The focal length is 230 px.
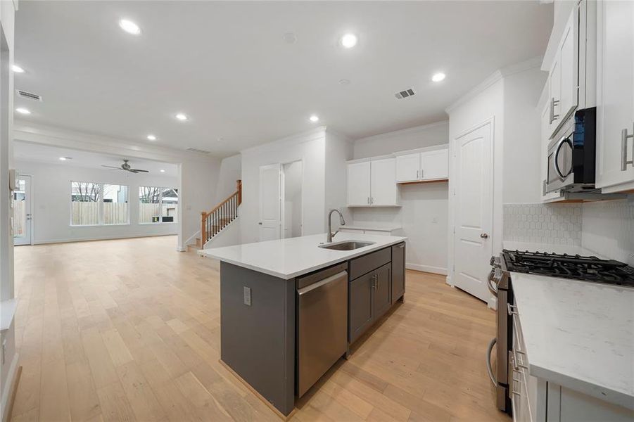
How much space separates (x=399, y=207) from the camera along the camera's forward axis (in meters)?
4.85

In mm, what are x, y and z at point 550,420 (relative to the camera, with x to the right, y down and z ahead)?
(599, 538, 587)

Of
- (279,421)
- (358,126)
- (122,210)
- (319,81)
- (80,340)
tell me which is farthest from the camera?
(122,210)

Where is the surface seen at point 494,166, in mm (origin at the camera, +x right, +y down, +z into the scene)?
(2218, -559, 2867)

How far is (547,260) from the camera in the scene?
5.06 ft

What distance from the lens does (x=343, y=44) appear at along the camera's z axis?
7.64 feet

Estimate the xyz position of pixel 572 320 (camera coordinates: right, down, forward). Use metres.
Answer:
(0.86, 0.37, 0.77)

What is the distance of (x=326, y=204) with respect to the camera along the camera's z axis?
4695mm

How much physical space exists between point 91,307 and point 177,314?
1.21 meters

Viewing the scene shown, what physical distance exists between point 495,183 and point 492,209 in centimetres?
33

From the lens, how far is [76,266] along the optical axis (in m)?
4.87

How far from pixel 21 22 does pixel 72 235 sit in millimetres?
9213

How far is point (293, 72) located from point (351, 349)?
10.2 feet

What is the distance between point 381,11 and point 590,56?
151cm

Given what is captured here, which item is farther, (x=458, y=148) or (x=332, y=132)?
(x=332, y=132)

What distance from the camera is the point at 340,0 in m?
1.86

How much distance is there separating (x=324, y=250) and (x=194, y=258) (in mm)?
4950

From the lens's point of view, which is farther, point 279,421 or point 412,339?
point 412,339

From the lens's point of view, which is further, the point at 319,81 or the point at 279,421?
the point at 319,81

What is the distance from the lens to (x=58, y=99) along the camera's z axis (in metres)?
3.49

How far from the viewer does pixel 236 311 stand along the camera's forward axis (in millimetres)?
1688

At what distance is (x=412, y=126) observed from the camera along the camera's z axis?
4.61m

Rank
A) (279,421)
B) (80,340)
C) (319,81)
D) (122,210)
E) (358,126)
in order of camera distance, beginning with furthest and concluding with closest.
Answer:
(122,210) → (358,126) → (319,81) → (80,340) → (279,421)
